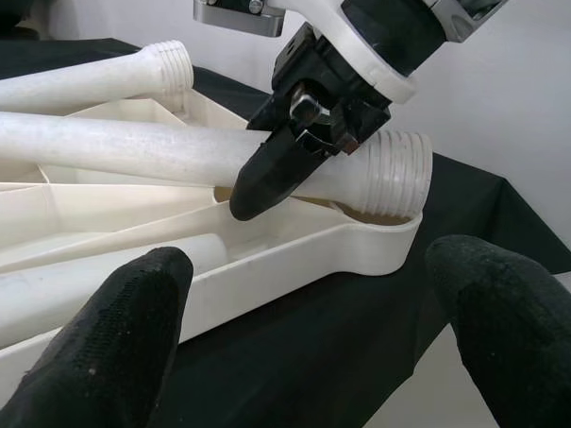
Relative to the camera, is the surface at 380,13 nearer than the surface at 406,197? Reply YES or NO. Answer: YES
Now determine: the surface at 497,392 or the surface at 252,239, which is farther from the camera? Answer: That would be the surface at 252,239.
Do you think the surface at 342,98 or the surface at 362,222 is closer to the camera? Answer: Should be the surface at 342,98.
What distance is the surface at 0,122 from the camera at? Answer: It's 231 millimeters away.
